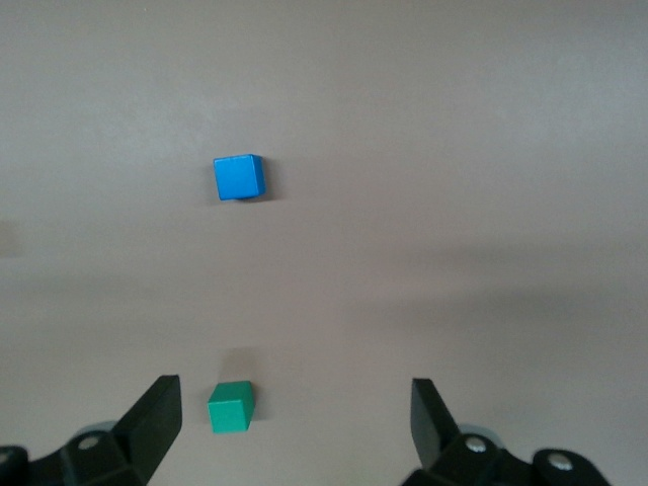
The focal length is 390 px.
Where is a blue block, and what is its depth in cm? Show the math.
Position in the image: (239, 172)
Endpoints: (237, 156), (243, 197)
Apparent size = √((243 − 237)² + (197 − 156)²) = 41 px
True size ≈ 4.9 cm
Distance from the camera = focal length × true size / apparent size = 390 × 4.9 / 41 = 46.6 cm
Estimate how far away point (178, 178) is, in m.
0.516
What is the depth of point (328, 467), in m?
0.604
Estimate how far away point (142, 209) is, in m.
0.525
